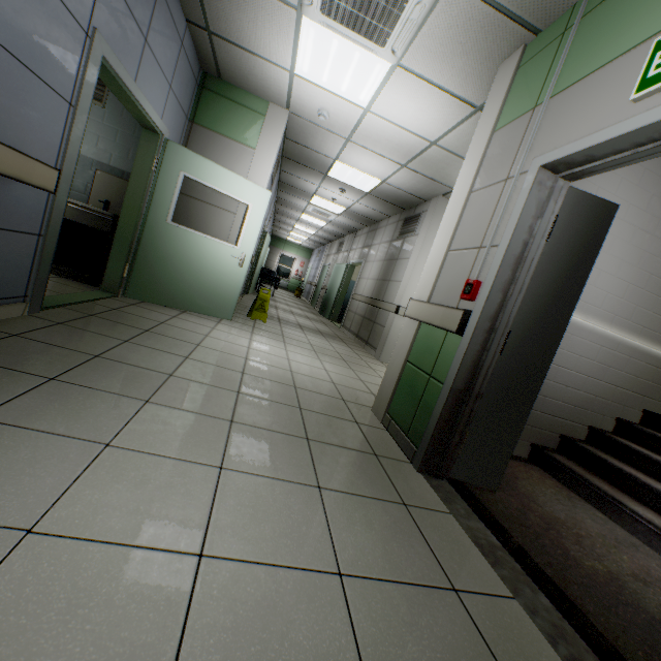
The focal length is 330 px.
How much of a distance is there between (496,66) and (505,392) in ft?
9.29

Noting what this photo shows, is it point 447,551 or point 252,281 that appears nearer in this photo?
point 447,551

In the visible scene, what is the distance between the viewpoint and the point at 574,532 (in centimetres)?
217

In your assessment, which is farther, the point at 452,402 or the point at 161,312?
the point at 161,312

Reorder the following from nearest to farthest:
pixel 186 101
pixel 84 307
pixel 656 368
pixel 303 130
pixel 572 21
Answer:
pixel 572 21, pixel 84 307, pixel 656 368, pixel 186 101, pixel 303 130

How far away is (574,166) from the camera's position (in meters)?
1.90

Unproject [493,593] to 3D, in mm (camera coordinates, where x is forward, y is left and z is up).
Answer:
(1378, -678, -1096)

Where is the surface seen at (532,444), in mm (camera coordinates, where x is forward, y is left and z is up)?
(3387, -2069, -1169)

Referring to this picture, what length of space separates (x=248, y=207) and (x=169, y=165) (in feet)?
3.58

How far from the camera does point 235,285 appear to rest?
501 cm

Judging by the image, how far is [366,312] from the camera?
814 centimetres

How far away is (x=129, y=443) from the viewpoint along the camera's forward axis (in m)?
1.52

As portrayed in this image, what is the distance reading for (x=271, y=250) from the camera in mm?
22531

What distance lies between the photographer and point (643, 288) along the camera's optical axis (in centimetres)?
333

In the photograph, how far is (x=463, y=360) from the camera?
2160 millimetres

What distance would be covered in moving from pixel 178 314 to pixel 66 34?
9.44ft

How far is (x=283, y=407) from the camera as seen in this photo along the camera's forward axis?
8.39 feet

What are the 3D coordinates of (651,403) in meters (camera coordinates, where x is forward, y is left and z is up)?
(3.62, -3.51, -0.80)

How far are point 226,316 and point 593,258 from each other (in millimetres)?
4412

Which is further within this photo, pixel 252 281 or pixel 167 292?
pixel 252 281

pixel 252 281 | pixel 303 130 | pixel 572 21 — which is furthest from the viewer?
pixel 252 281

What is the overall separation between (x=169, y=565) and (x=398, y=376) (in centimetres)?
221

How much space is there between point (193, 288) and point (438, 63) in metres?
3.85
